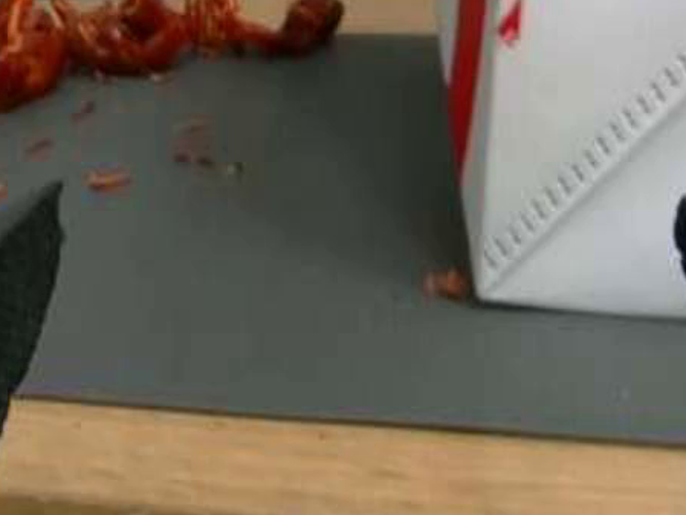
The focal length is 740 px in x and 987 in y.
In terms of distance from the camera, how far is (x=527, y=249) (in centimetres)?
23.0

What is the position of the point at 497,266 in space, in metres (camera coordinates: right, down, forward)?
(0.048, 0.002, 0.232)

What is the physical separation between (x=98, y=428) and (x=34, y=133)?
242 millimetres

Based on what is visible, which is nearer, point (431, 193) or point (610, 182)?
point (610, 182)

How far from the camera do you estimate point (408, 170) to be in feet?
1.09

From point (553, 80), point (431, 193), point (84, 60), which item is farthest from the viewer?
point (84, 60)

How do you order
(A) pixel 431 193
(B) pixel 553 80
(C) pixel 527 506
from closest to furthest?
(C) pixel 527 506
(B) pixel 553 80
(A) pixel 431 193

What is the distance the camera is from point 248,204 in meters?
0.30

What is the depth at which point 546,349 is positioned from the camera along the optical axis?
21.8 centimetres

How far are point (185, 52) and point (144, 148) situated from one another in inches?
6.84

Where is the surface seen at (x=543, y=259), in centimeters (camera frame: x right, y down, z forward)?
(6.1, 0.0, 23.1)

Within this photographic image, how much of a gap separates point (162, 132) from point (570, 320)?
23.3 centimetres

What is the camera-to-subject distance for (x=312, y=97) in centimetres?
42.5

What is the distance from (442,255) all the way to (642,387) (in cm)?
7.9

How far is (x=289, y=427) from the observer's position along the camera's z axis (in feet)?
0.62

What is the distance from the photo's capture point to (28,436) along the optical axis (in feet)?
0.61

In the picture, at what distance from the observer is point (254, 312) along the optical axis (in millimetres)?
233

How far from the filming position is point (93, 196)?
0.31 metres

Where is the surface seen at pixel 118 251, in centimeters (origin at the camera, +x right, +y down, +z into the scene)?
(-8.3, -0.2, 27.1)

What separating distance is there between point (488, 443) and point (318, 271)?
8.8 cm

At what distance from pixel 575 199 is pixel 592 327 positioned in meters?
0.03

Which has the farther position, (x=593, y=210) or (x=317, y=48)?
(x=317, y=48)

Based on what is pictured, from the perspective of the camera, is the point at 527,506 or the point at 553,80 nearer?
the point at 527,506
